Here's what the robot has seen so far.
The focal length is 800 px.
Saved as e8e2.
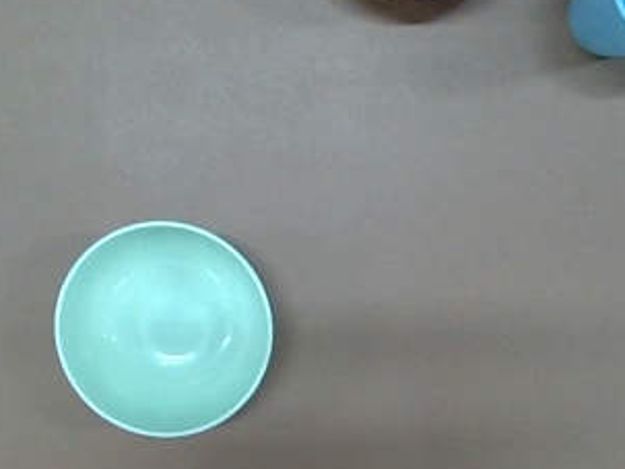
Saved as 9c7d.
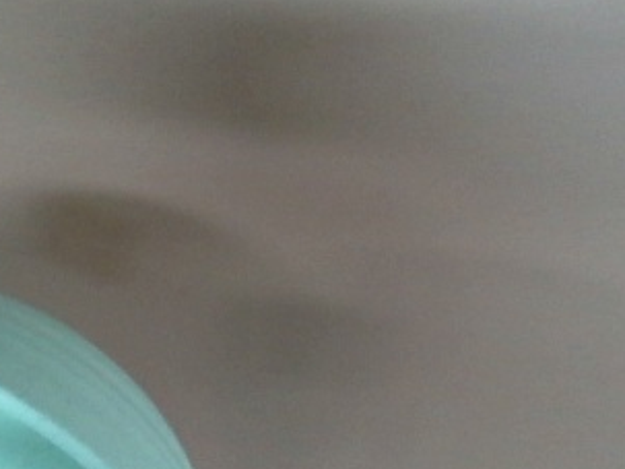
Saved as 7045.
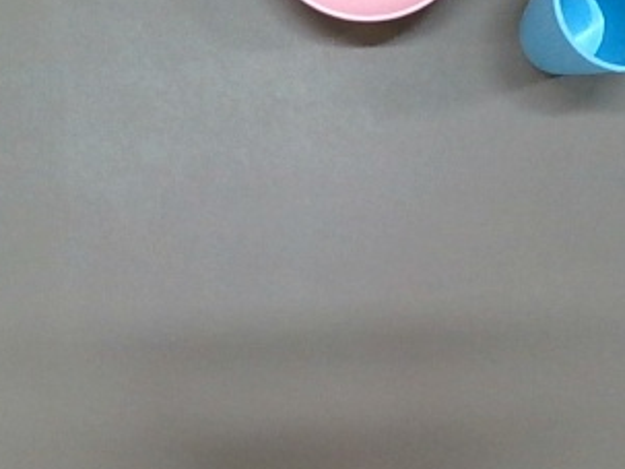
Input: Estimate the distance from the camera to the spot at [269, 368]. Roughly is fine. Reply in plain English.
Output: I'd say 0.54 m.
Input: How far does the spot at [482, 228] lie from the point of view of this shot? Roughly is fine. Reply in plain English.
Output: The camera is 0.55 m from the spot at [482, 228].
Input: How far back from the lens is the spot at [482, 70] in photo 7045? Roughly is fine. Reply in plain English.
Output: 0.54 m, roughly.
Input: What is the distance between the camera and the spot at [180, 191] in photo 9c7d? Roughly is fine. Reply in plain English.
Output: 0.25 m from the camera.
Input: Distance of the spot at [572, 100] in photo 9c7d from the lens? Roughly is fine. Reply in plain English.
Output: It's 0.24 m away.
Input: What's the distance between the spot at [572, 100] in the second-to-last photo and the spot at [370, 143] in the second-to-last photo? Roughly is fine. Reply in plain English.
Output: Around 0.06 m.
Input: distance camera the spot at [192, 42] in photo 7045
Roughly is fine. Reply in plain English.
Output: The camera is 0.53 m from the spot at [192, 42] in photo 7045.
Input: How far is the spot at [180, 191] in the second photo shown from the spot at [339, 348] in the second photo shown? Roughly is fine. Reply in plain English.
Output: roughly 0.07 m
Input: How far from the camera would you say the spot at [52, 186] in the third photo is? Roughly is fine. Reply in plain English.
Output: About 0.53 m.
